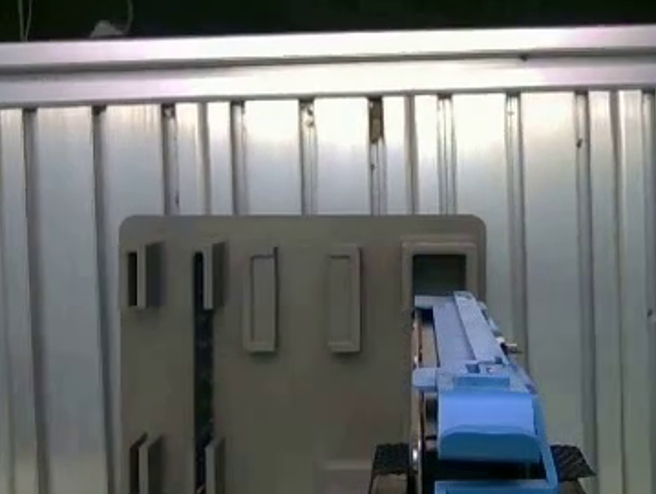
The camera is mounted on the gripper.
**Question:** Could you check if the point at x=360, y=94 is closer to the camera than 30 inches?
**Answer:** yep

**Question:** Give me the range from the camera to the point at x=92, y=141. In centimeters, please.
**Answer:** 43.5 centimeters

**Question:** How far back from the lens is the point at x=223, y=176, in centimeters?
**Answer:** 42.7 centimeters

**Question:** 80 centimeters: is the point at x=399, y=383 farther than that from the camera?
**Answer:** nope

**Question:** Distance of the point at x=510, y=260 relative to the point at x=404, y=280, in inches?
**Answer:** 2.8 inches

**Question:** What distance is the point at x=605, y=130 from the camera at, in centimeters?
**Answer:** 40.3 centimeters

